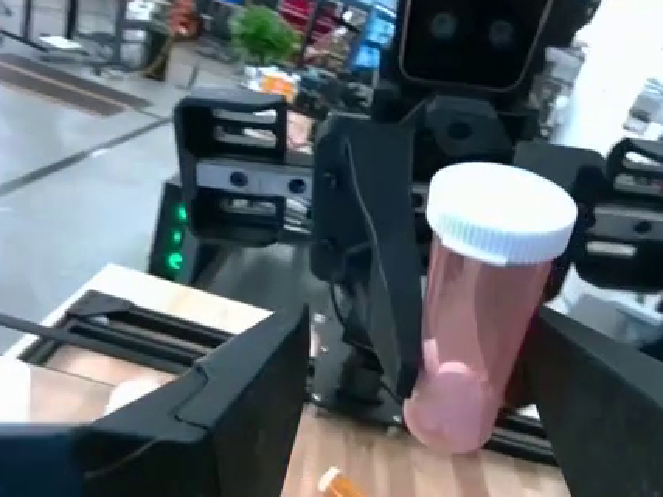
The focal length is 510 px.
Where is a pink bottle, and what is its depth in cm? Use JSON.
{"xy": [499, 212], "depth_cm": 8.9}
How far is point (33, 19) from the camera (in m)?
5.051
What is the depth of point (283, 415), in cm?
8.4
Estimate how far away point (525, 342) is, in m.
0.104
